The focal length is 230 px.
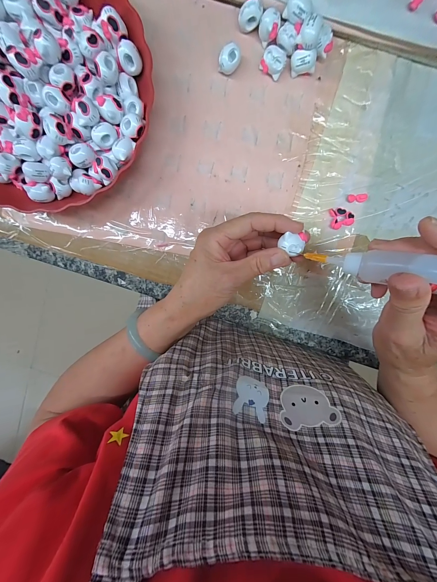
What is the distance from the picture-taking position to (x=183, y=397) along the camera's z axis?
0.190 m

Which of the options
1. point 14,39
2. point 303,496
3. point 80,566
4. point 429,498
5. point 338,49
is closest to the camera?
point 80,566

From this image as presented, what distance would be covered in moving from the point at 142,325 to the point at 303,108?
0.308 m

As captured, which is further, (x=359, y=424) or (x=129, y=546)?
(x=359, y=424)

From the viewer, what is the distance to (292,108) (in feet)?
0.873

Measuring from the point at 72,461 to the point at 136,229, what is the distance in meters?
0.238

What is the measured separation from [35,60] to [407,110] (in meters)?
0.400

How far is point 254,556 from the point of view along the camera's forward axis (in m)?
0.115

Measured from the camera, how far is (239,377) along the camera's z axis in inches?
8.27

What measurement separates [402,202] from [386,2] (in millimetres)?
201

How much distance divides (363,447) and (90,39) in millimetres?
442

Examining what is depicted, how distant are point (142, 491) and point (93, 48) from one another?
0.385 metres

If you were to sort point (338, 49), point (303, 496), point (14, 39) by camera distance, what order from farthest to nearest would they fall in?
1. point (338, 49)
2. point (14, 39)
3. point (303, 496)

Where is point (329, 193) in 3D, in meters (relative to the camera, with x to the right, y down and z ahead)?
(0.136, -0.119, 0.277)

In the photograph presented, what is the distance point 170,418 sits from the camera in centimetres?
17.6

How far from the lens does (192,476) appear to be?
0.150m

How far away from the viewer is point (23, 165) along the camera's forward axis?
250 mm

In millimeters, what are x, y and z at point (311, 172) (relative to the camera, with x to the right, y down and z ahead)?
(113, -144, 275)

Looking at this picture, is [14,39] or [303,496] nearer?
[303,496]

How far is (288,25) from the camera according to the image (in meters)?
0.240

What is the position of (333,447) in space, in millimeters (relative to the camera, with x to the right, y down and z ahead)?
(90, 123, 177)

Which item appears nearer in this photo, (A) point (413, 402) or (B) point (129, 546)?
(B) point (129, 546)

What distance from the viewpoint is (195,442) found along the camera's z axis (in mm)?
165
